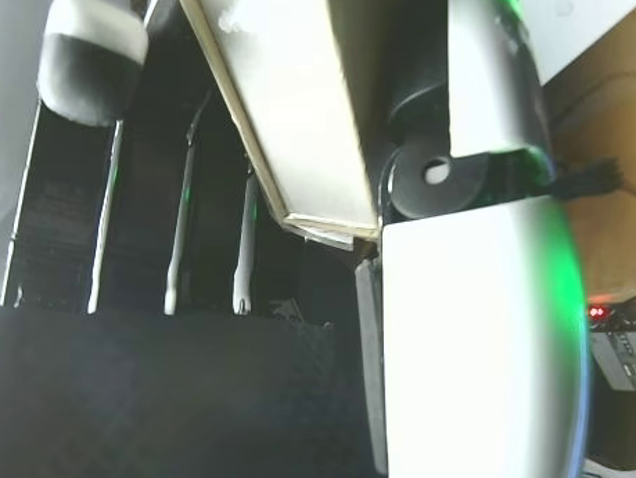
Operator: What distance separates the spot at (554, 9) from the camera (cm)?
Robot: About 37.6 centimetres.
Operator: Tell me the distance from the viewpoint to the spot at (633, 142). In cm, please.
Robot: About 77.5 centimetres.
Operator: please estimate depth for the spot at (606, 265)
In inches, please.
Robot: About 26.2 inches.
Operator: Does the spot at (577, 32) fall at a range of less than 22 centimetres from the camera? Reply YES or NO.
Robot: NO.
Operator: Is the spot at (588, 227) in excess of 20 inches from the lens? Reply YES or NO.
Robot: YES.
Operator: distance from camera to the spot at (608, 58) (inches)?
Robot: About 32.5 inches.
